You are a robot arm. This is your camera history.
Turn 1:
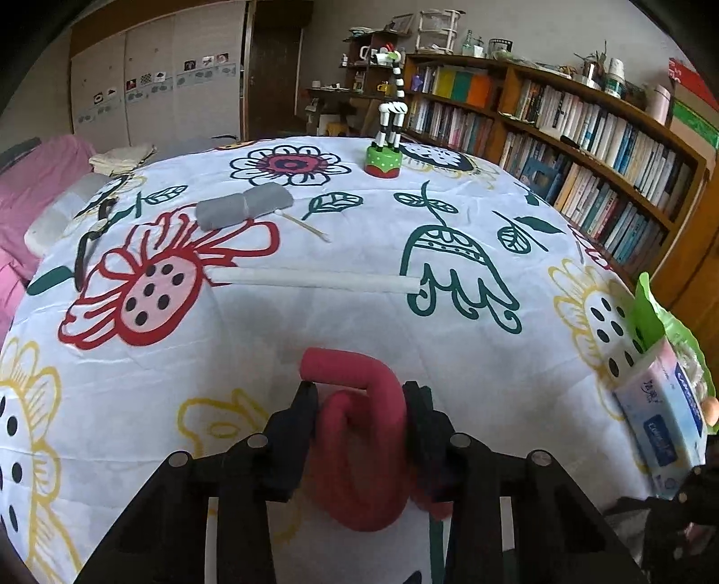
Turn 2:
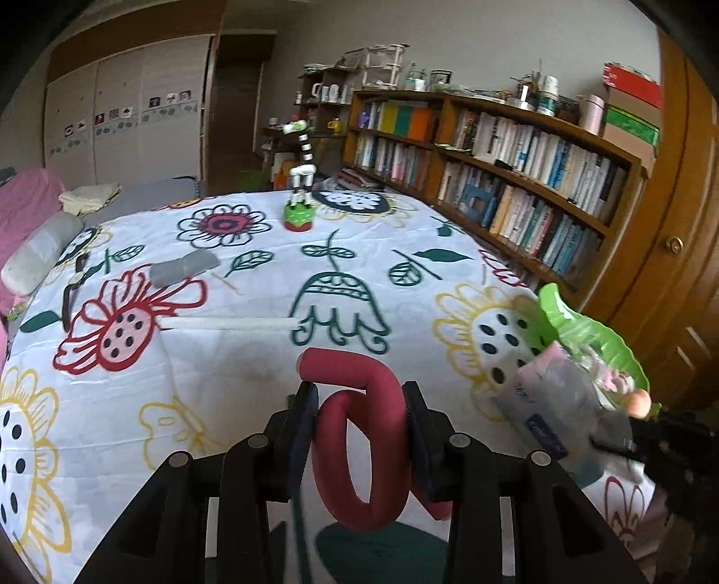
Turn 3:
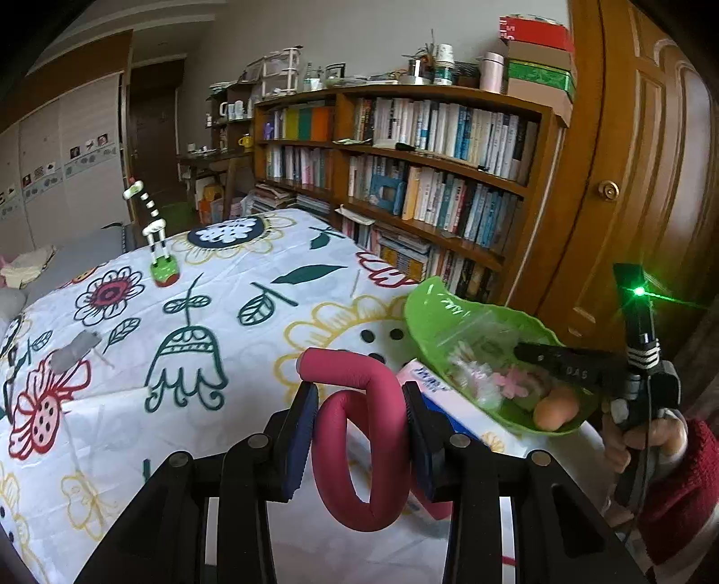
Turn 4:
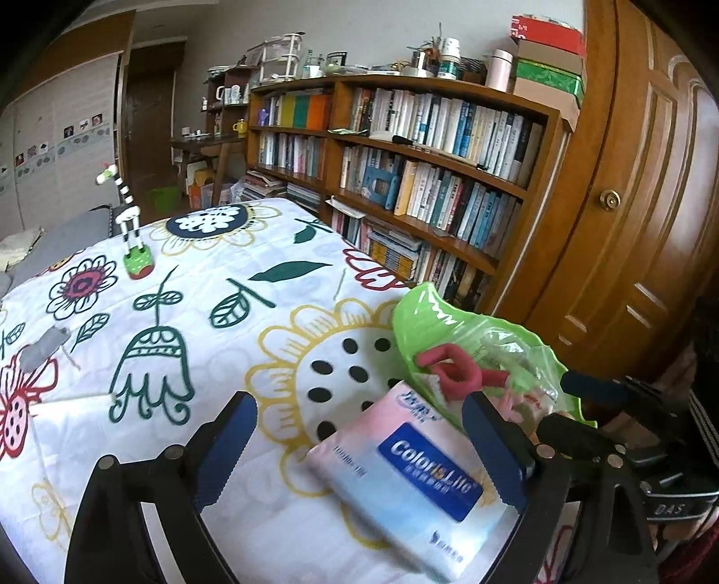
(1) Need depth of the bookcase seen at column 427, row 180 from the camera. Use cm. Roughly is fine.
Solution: approx. 84 cm
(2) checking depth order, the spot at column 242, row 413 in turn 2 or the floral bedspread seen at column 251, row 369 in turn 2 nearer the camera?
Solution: the spot at column 242, row 413 in turn 2
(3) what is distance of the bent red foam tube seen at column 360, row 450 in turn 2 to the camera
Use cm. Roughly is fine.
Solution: approx. 18 cm
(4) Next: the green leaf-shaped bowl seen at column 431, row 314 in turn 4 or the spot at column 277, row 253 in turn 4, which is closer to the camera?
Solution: the green leaf-shaped bowl seen at column 431, row 314 in turn 4
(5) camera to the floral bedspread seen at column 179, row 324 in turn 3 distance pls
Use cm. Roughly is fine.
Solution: approx. 28 cm
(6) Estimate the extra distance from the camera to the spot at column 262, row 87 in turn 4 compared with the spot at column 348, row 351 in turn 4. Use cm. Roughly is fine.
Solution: approx. 80 cm
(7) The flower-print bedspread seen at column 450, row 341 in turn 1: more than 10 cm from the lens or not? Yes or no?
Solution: yes
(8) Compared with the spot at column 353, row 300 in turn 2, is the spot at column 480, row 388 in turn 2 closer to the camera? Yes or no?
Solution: yes
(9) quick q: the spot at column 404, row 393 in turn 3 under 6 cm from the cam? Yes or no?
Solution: no
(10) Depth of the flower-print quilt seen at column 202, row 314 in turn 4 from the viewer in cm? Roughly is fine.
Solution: approx. 27 cm
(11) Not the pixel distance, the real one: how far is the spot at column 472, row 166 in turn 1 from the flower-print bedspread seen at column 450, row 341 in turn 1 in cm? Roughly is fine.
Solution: approx. 41 cm
